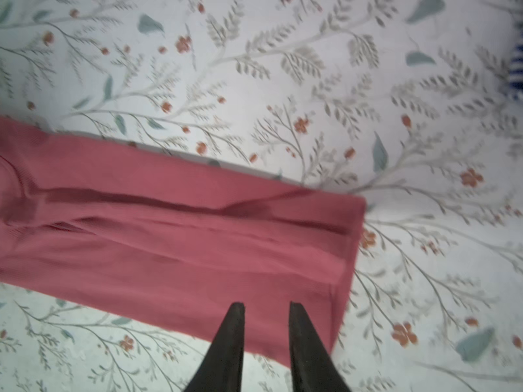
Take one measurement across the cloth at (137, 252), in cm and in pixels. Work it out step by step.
Physical span: about 15.6 cm
Opposite edges: (122, 315), (162, 155)
Apparent span = sqrt((162 - 122)^2 + (315 - 155)^2) = 165 px
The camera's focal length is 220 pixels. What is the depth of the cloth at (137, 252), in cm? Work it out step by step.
Depth = focal length * physical span / apparent span = 220 * 15.6 / 165 = 20.8 cm
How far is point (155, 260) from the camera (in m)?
0.210
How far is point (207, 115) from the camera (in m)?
0.212
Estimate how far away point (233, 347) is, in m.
0.069
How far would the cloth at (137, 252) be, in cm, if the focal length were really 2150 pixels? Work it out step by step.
Depth = focal length * physical span / apparent span = 2150 * 15.6 / 165 = 203.3 cm
